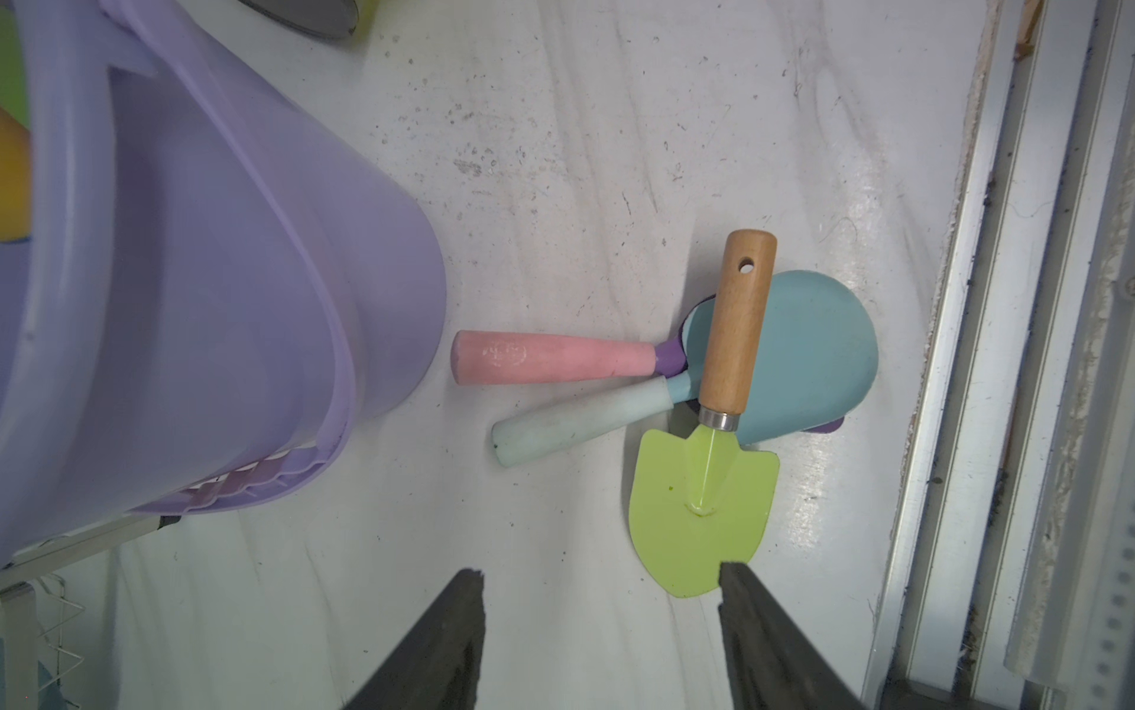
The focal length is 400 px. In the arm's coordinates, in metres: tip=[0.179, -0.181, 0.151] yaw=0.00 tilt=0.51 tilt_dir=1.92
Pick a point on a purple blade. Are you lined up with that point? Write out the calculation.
Purple blade: pixel (829, 426)
Spot straight below the gripper: (632, 452)
Offset right in the image ~ 0.098 m
Offset up in the image ~ 0.019 m
Image right, in the arm's axes = (cos(yaw), sin(yaw)) = (cos(0.00), sin(0.00)) = (1.000, 0.000)
Image up, in the arm's axes = (-sin(yaw), cos(yaw)) = (0.000, 1.000)
Move = offset right * image right + offset up * image up = 0.098 * (1.000, 0.000) + 0.019 * (0.000, 1.000) = (0.098, 0.019) m
Goal = tip + move = (0.179, -0.181) + (0.098, 0.019) = (0.277, -0.162) m
Length of the move = sqrt(0.098**2 + 0.019**2) = 0.100 m
Lined up (within 0.02 m)? 0.100 >= 0.02, so no
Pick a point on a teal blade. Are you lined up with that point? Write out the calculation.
Teal blade: pixel (810, 356)
Spot straight below the gripper: (632, 452)
Offset right in the image ~ 0.086 m
Offset up in the image ~ 0.051 m
Image right, in the arm's axes = (cos(yaw), sin(yaw)) = (cos(0.00), sin(0.00)) = (1.000, 0.000)
Image up, in the arm's axes = (-sin(yaw), cos(yaw)) = (0.000, 1.000)
Move = offset right * image right + offset up * image up = 0.086 * (1.000, 0.000) + 0.051 * (0.000, 1.000) = (0.086, 0.051) m
Goal = tip + move = (0.179, -0.181) + (0.086, 0.051) = (0.265, -0.130) m
Length of the move = sqrt(0.086**2 + 0.051**2) = 0.100 m
Lined up (within 0.02 m)? 0.100 >= 0.02, so no
